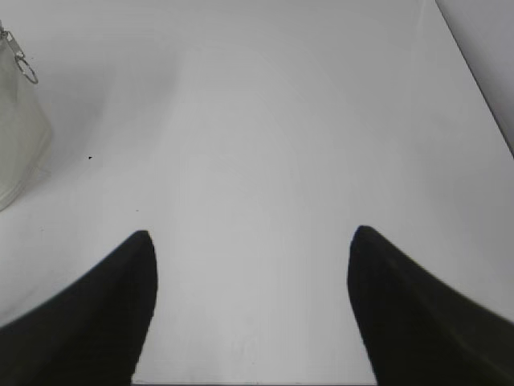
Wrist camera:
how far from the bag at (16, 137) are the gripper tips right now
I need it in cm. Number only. 32.6
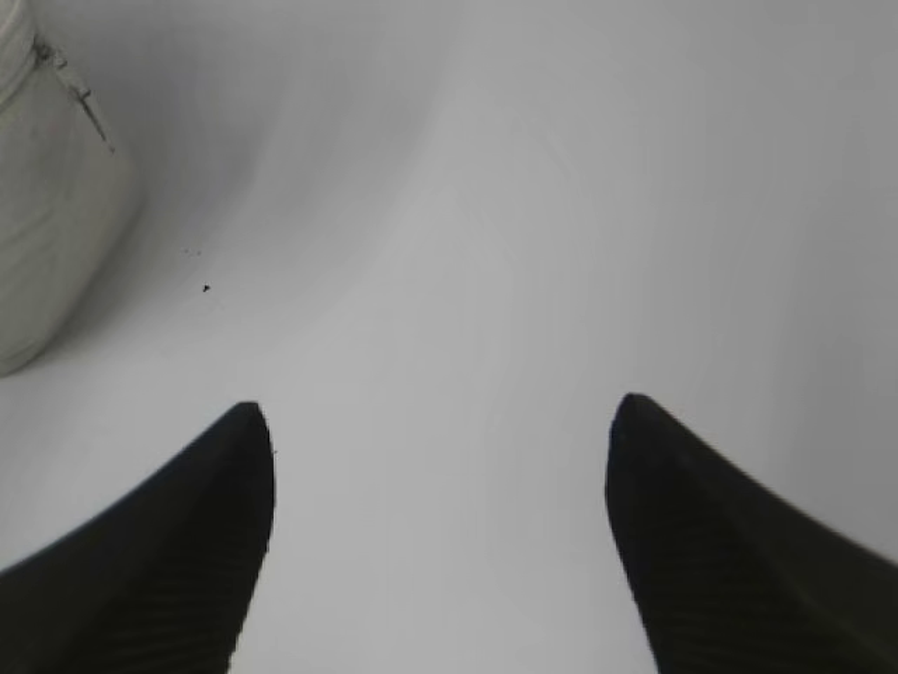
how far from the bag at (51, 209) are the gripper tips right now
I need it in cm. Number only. 22.2
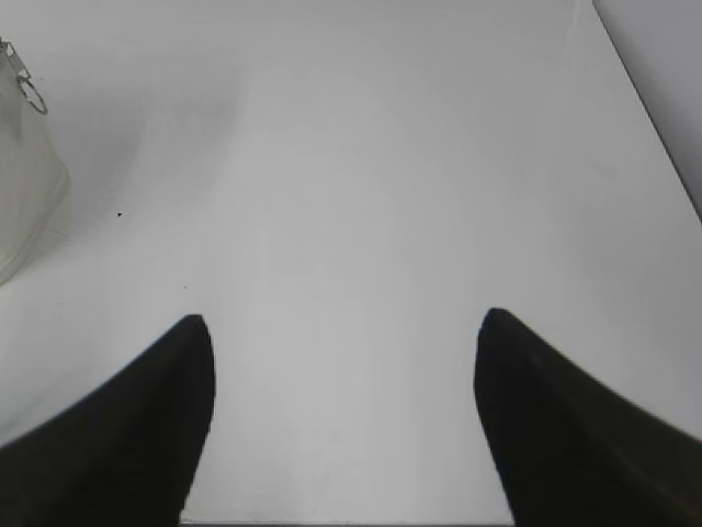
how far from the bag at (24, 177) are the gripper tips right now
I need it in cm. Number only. 33.0
